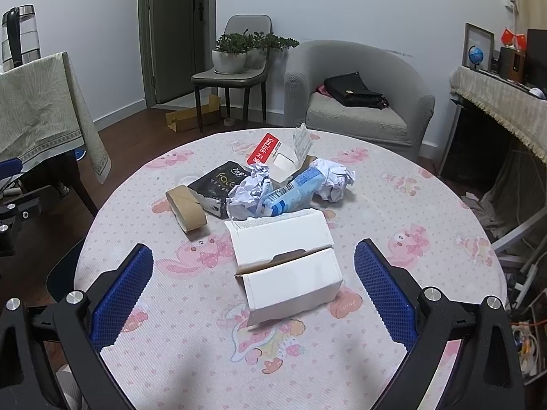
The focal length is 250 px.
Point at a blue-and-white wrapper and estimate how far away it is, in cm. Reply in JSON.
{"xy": [290, 191], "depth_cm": 21.5}
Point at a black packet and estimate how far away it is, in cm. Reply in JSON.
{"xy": [218, 181], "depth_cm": 28.8}
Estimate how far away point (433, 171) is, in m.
1.307
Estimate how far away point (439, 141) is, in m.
1.314
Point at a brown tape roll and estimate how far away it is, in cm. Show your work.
Location: (186, 207)
Edge pixels: (174, 214), (198, 202)
Apparent size = sqrt((198 - 174)^2 + (214 - 202)^2) = 27 px
Real size: about 2.6 cm
Distance = focal length * real size / apparent size = 250 * 2.6 / 27 = 24.1 cm
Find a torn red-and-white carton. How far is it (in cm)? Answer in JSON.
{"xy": [280, 157], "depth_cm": 29.9}
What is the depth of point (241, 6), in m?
1.528
